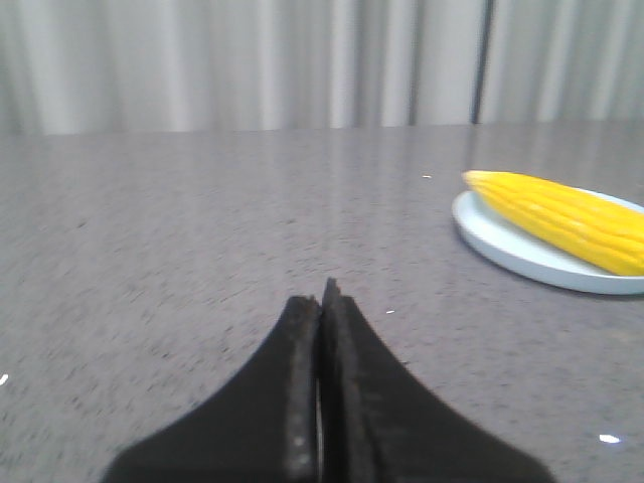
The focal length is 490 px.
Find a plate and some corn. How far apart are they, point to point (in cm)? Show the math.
Plate: pixel (565, 274), depth ~ 34.7 cm
Corn: pixel (594, 228), depth ~ 37.2 cm
Difference in the image plane ~ 4.6 cm
Depth difference = 37.2 - 34.7 = 2.5 cm
Distance = sqrt(difference in the image plane**2 + depth difference**2) = sqrt(4.6**2 + 2.5**2) = 5.2 cm
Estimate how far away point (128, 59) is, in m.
0.682
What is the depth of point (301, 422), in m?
0.068
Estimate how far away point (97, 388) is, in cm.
25.8
